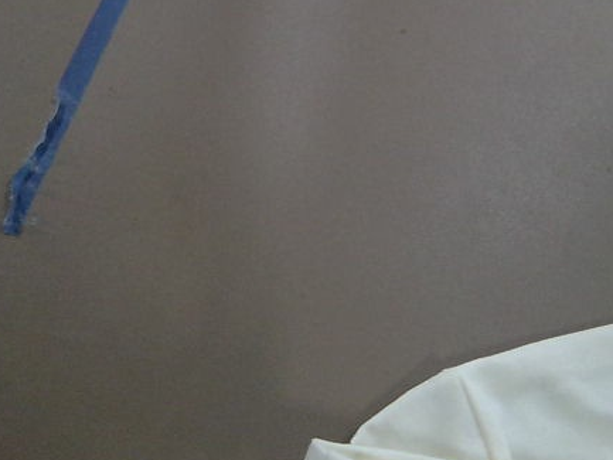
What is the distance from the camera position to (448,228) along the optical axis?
25.7 centimetres

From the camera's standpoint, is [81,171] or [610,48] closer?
[81,171]

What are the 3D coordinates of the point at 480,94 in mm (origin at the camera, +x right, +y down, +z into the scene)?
(77, -60, 290)

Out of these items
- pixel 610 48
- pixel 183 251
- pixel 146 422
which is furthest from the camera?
pixel 610 48

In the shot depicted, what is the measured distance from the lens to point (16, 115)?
24.3 centimetres

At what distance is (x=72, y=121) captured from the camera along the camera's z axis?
24.6 cm

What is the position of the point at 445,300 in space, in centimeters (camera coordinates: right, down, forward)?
(5.2, 2.6, 24.4)

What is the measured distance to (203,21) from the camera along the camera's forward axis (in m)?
0.276

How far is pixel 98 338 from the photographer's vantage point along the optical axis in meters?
0.216

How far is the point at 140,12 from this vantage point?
272 millimetres

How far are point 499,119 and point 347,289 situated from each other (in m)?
0.109

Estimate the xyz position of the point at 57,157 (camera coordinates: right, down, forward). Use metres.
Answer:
(-0.090, -0.026, 0.239)

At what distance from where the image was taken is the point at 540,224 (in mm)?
267

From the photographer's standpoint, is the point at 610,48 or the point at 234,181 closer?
the point at 234,181

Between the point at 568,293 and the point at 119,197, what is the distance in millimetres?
174

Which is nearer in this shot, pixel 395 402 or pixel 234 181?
pixel 395 402

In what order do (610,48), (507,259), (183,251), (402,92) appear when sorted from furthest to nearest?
1. (610,48)
2. (402,92)
3. (507,259)
4. (183,251)

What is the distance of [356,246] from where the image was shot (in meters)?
0.246

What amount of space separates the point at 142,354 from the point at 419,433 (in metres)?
0.095

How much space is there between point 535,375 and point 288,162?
12.1 cm

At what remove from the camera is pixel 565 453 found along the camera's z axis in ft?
0.745

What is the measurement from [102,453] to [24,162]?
10.5 cm

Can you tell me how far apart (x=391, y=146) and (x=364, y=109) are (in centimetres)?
2.0
